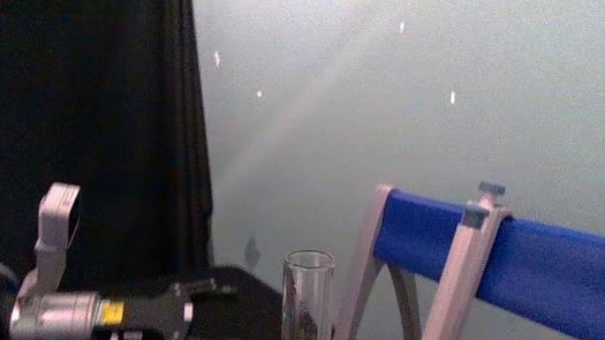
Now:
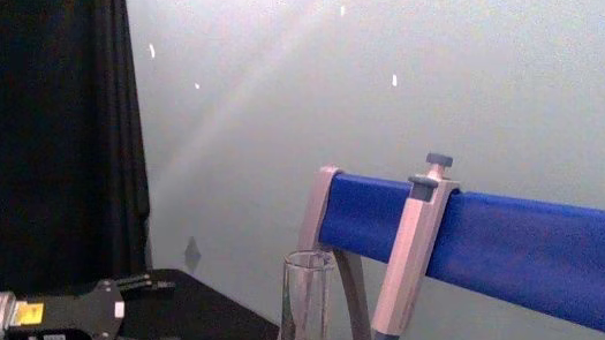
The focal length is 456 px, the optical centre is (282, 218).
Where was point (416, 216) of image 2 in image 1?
[467, 240]
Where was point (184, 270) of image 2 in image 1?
[244, 268]
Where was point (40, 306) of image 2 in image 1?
[121, 306]
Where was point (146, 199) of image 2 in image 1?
[209, 199]
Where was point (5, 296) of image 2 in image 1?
[92, 297]
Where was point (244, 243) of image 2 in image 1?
[302, 247]
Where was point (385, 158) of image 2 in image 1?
[441, 173]
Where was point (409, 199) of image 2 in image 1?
[461, 225]
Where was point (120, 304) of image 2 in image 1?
[189, 307]
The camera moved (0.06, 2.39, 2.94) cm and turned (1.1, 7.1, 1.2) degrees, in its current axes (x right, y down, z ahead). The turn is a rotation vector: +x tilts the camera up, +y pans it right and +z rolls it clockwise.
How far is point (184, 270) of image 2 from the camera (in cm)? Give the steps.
Same point in image 1: (244, 268)
Lens distortion: small
Corrected for the turn = (244, 268) rotated by (-1.1, -7.1, -1.2) degrees = (187, 279)
Disparity in y = 279 - 270 = 9 px, too small to triangulate
Depth: about 96.3 cm
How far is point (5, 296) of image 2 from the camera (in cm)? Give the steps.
Same point in image 1: (92, 297)
Lens distortion: small
Corrected for the turn = (92, 297) rotated by (-1.1, -7.1, -1.2) degrees = (23, 316)
Disparity in y = 316 - 296 = 20 px
Pixels from centre = 316 - 218 = 98 px
Depth = (focal length * move down - pixels from centre * move ahead) / disparity = (456 * 2.39 - 98 * 2.94) / 20 = (1089.84 - 288.12) / 20 = 801.72 / 20 = 40.1 cm
